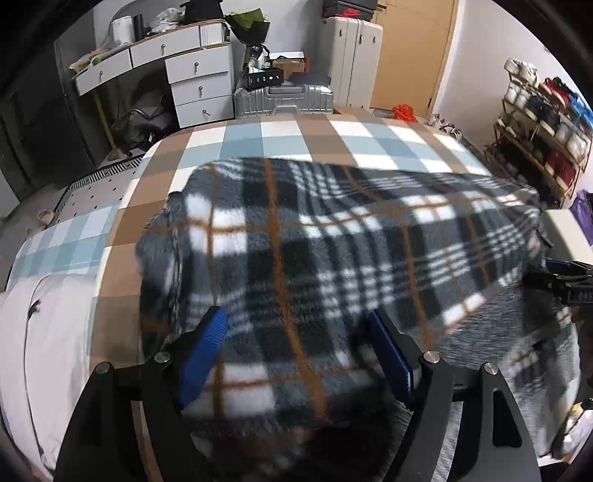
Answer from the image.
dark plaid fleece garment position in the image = column 334, row 237
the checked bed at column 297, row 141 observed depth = 11.0 in
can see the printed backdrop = no
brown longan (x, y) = not in this picture
